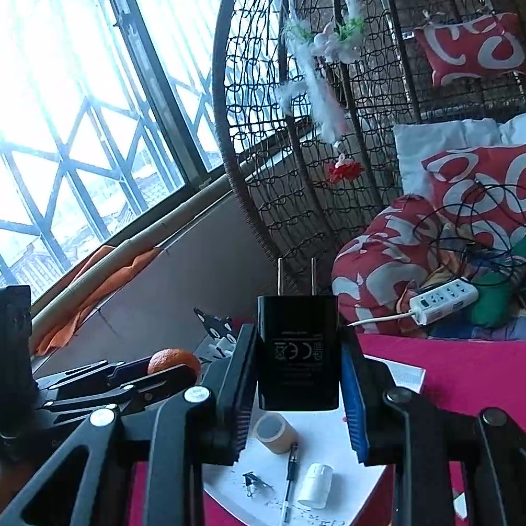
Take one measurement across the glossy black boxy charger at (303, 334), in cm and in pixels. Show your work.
Real size ≈ 2.9 cm
Endpoints: (258, 334), (338, 334)
Apparent size = 338 - 258 = 80 px
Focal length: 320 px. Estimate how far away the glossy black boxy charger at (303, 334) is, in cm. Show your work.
Distance from the camera = focal length × real size / apparent size = 320 × 2.9 / 80 = 11.6 cm
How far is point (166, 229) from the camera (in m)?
0.685
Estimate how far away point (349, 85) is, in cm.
80.7
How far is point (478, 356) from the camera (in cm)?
43.8
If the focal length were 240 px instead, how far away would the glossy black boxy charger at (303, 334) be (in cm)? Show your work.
Distance from the camera = focal length × real size / apparent size = 240 × 2.9 / 80 = 8.7 cm
